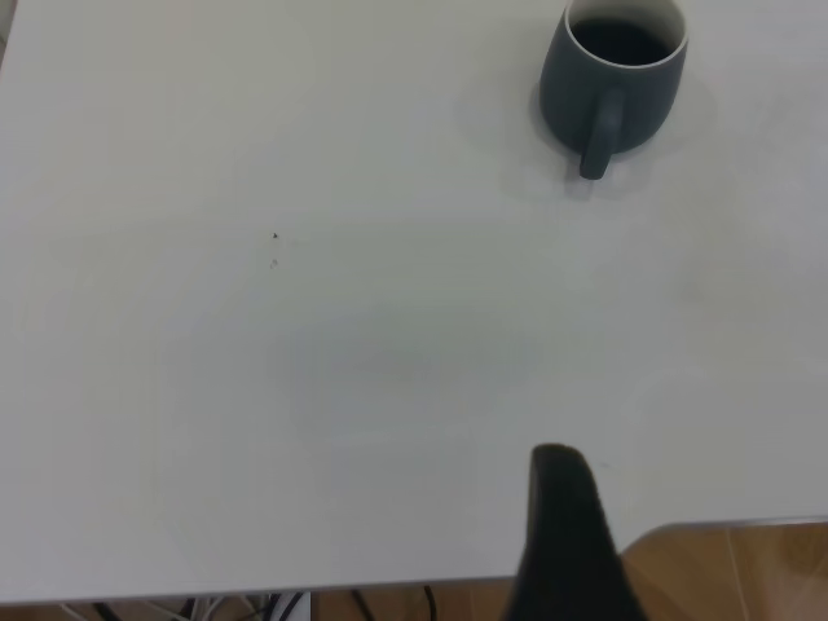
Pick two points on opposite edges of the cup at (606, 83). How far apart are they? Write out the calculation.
True size ≈ 9.1 cm
Opposite edges: (544, 69), (674, 99)
Size in pixels = √((674 - 544)² + (99 - 69)²) = 133 px
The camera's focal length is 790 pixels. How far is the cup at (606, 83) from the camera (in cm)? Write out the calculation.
Depth = focal length · true size / size in pixels = 790 · 9.1 / 133 = 54.1 cm
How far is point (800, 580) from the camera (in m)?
1.391
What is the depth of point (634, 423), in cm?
48.9
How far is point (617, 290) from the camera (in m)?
0.529
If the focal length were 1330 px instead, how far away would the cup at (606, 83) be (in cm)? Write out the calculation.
Depth = focal length · true size / size in pixels = 1330 · 9.1 / 133 = 91.0 cm
